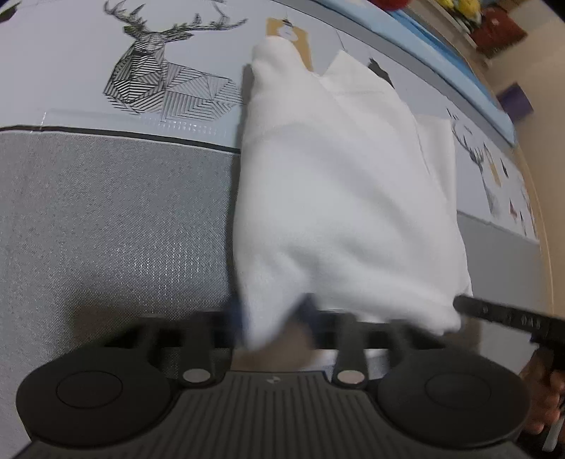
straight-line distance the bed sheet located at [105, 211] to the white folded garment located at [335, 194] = 151 mm
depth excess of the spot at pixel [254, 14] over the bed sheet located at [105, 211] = 124 mm
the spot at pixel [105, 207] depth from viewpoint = 152 mm
